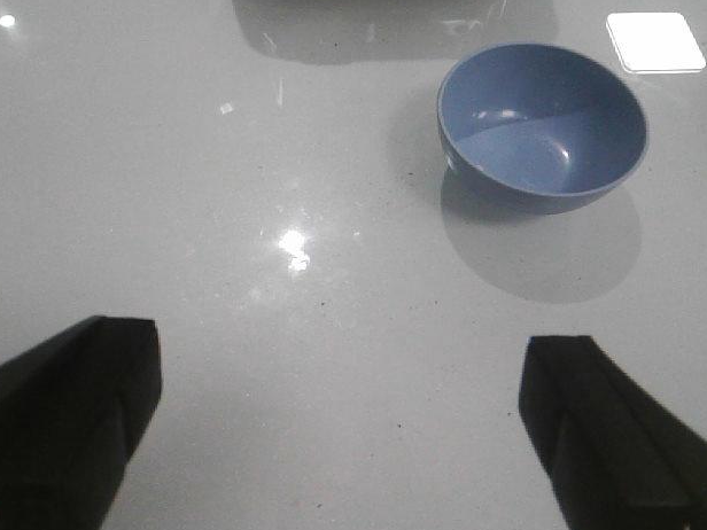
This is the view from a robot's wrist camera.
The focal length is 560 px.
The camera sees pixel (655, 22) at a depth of 0.49 m.
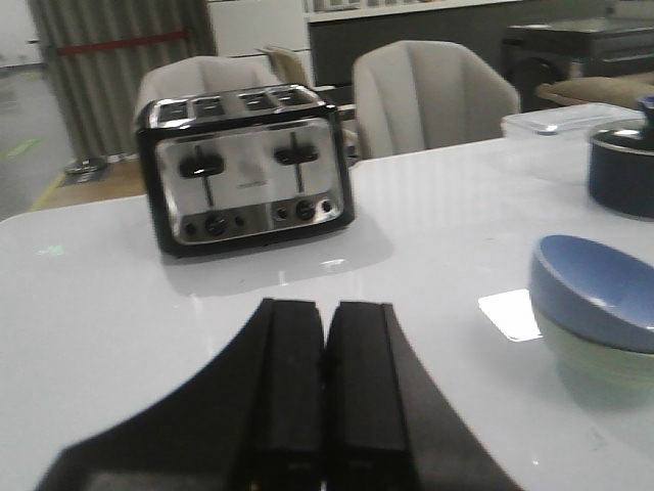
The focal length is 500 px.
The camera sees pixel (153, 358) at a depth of 0.47 m.
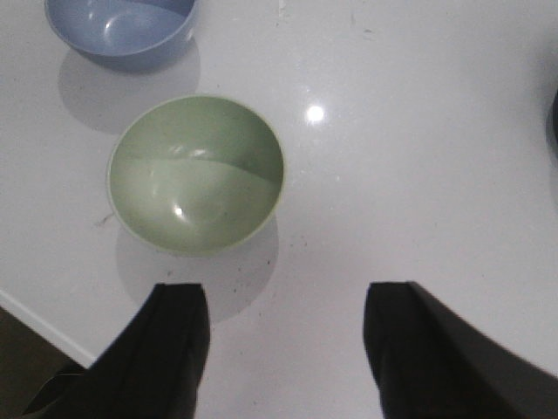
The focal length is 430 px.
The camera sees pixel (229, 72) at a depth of 0.42 m.
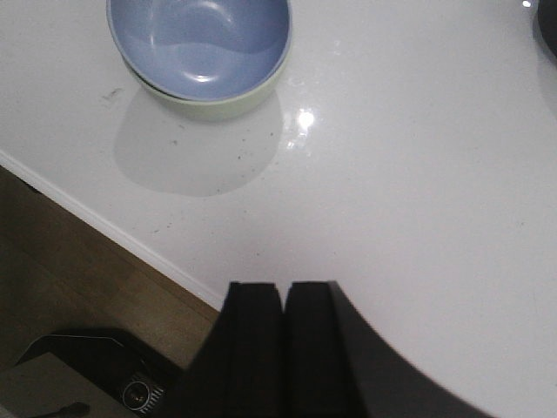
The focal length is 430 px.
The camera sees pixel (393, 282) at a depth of 0.32 m.
